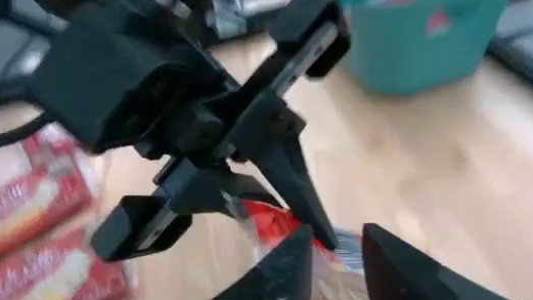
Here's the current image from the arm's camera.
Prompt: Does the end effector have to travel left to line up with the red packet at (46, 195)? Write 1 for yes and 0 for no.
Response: 1

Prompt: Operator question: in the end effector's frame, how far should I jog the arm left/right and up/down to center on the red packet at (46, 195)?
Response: left by 289 mm, then down by 84 mm

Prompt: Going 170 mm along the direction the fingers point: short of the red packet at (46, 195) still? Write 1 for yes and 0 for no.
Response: 1

